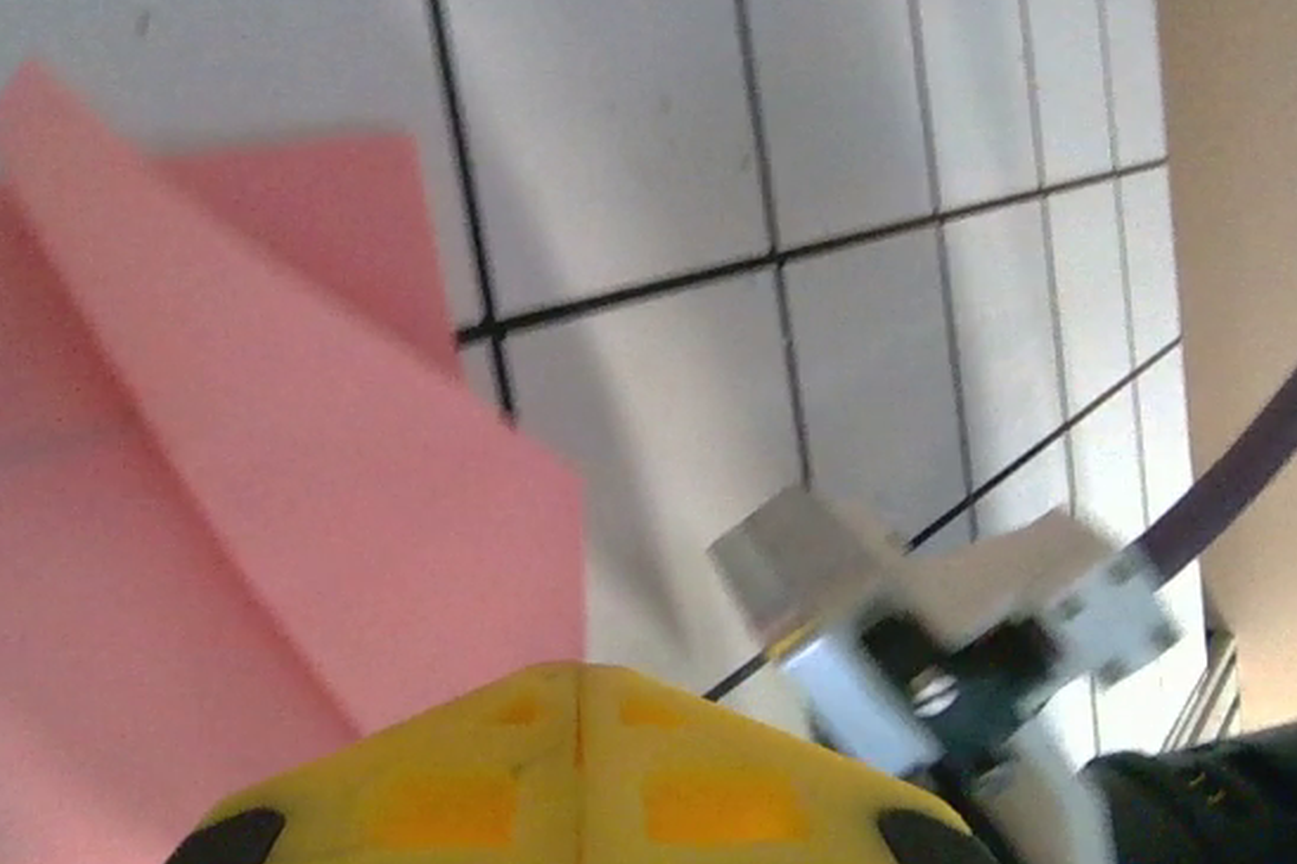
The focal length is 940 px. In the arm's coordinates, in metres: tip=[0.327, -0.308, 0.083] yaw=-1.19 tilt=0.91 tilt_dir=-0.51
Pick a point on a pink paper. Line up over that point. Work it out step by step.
Pink paper: at (164, 510)
Where the gripper would land: (235, 608)
Offset right in the image ≈ -0.012 m
Offset up in the image ≈ 0.016 m
Image right, in the arm's axes = (cos(yaw), sin(yaw)) = (cos(-1.19), sin(-1.19)) = (0.372, -0.928)
Image up, in the arm's axes = (-sin(yaw), cos(yaw)) = (0.928, 0.372)
Move = offset right × image right + offset up × image up = -0.012 × (0.372, -0.928) + 0.016 × (0.928, 0.372) = (0.010, 0.017) m
New position = tip + move = (0.327, -0.308) + (0.010, 0.017) = (0.337, -0.291) m
Length of the move = √(0.010² + 0.017²) = 0.01972 m
Lined up already (within 0.02 m)? 0.01972 < 0.02, so yes
